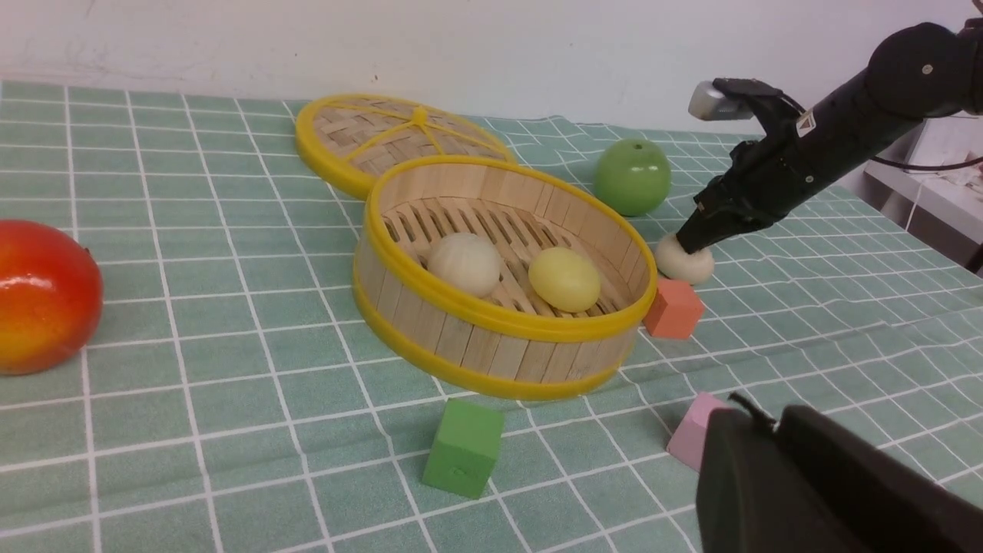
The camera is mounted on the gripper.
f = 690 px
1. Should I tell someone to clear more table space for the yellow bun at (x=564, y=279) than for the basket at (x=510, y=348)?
no
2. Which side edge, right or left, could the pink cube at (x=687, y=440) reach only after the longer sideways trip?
left
